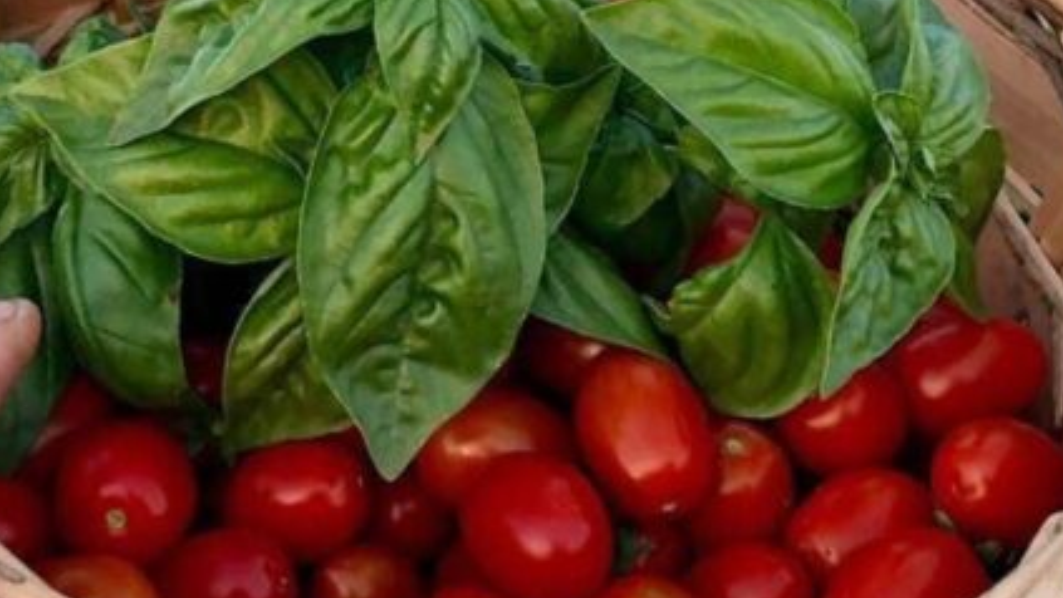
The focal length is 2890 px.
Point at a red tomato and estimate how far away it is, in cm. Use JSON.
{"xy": [644, 435], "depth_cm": 64.3}
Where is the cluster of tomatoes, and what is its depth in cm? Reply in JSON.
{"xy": [566, 536], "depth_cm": 62.6}
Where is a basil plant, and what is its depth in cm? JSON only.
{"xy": [425, 116], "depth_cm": 61.3}
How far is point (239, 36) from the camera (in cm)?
61.2
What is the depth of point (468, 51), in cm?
62.3
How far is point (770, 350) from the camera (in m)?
0.66
